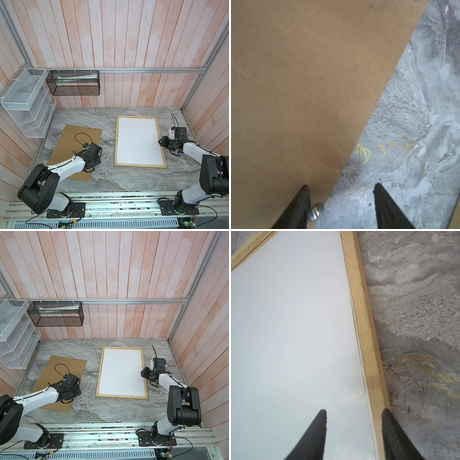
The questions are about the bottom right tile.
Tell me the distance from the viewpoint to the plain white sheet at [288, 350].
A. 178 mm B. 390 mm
A.
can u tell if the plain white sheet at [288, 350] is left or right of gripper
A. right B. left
B.
